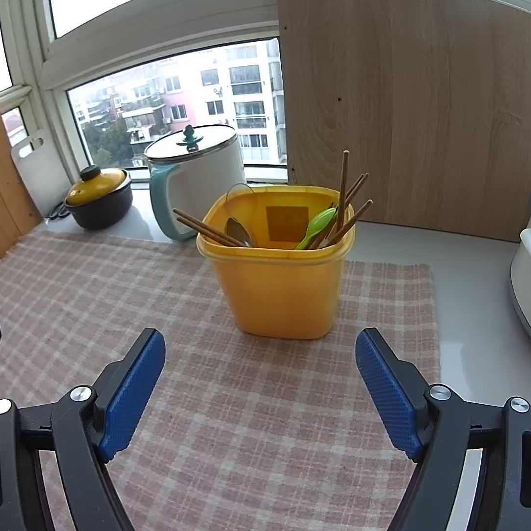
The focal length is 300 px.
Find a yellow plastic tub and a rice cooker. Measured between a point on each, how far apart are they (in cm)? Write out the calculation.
Yellow plastic tub: pixel (284, 291), depth ≈ 27.6 cm
Rice cooker: pixel (196, 164), depth ≈ 44.8 cm
Gap across the image ≈ 20.9 cm
Depth gap = 44.8 − 27.6 = 17.2 cm
Total distance = √(gap across the image² + depth gap²) = √(20.9² + 17.2²) = 27.1 cm
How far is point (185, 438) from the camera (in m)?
0.258
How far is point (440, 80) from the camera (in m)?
0.338
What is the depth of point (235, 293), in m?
0.299
